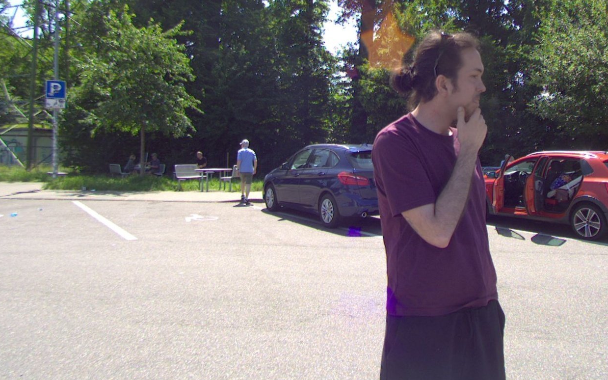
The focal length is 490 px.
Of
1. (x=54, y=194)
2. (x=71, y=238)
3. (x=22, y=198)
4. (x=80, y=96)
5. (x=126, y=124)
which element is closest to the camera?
(x=71, y=238)

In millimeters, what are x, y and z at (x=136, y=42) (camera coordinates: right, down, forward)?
(-6267, -5365, 18632)

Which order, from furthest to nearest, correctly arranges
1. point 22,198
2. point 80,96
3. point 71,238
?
point 80,96, point 22,198, point 71,238

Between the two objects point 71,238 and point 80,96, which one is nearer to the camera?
point 71,238

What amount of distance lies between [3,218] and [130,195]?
4.53 metres

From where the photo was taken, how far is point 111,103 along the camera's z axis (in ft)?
58.0

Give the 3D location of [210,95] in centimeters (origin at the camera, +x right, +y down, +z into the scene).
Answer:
(-492, -489, 2625)

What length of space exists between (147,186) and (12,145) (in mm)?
28665

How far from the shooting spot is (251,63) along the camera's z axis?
26.9 metres

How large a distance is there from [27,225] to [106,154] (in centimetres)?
2294

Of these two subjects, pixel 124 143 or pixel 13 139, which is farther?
pixel 13 139

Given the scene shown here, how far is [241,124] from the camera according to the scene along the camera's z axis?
27.4 m

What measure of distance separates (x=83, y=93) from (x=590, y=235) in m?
30.2

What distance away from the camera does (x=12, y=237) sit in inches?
335

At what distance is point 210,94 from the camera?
87.2 feet

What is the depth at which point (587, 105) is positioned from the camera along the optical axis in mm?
16411

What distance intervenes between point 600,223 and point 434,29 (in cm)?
779

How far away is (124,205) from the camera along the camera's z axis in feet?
42.0

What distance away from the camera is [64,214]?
1122cm

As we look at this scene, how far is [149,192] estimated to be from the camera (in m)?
16.1

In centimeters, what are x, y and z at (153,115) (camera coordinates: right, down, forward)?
(-540, -265, 1814)

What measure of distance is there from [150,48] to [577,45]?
1525 cm
